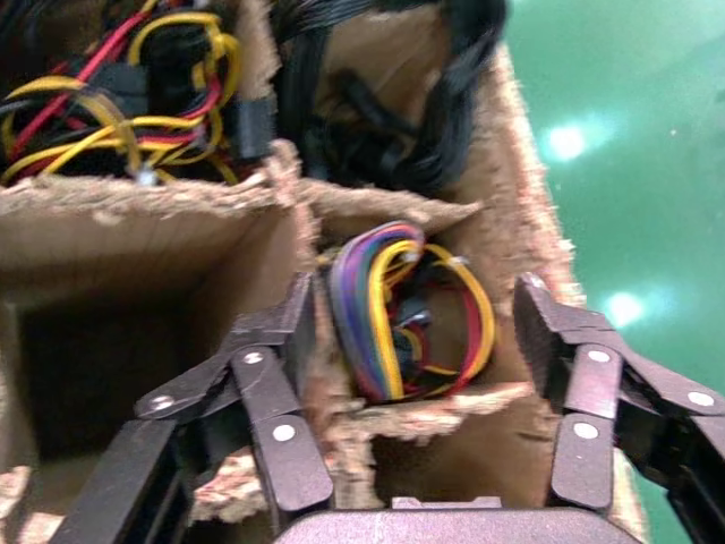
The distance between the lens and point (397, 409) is 7.0 inches.
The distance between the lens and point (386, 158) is 8.4 inches.
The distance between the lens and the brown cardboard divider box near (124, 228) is 5.7 inches.
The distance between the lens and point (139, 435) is 3.6 inches.
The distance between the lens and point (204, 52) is 6.0 inches.
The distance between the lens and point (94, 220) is 5.2 inches.
